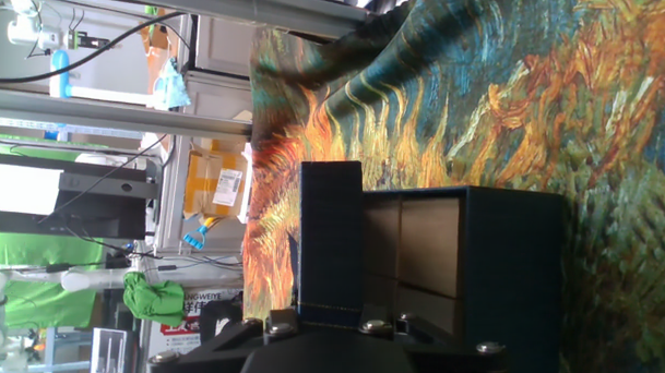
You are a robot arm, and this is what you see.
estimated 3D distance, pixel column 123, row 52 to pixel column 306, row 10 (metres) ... 2.351
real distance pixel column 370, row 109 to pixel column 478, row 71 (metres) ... 0.158
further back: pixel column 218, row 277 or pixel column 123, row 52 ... pixel column 218, row 277
